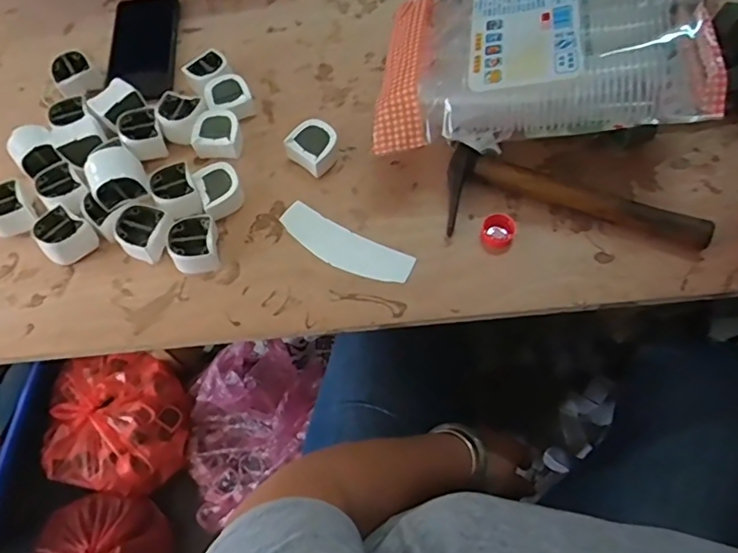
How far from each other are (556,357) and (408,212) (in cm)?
74.1

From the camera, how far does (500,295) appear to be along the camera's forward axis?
0.503 metres

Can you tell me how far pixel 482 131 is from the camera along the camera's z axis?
20.26 inches

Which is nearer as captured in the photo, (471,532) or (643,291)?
(471,532)

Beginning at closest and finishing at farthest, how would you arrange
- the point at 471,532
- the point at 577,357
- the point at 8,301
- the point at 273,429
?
the point at 471,532
the point at 8,301
the point at 273,429
the point at 577,357

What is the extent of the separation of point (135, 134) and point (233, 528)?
42.6 centimetres

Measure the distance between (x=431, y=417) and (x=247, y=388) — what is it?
416 millimetres

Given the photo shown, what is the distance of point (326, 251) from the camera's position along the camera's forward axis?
53.3cm

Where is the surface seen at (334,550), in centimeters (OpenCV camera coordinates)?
(-1.6, 12.5, 25.3)

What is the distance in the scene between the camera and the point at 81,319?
0.521m

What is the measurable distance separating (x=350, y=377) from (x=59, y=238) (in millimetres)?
336

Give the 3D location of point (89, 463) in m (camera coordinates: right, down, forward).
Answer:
(-0.533, 0.357, 1.060)

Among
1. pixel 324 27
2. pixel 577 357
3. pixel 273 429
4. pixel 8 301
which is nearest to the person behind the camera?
pixel 8 301

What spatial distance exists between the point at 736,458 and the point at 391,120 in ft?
1.522

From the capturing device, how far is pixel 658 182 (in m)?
0.531

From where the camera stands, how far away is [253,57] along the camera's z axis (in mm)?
662

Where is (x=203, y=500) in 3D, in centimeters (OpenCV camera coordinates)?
(-33.1, 44.8, 111.1)

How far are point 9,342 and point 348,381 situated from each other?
0.342m

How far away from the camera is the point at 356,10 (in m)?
0.686

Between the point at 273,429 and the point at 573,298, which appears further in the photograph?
the point at 273,429

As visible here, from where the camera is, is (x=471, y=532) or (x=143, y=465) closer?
(x=471, y=532)

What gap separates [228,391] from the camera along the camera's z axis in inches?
39.08

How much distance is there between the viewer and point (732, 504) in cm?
50.7
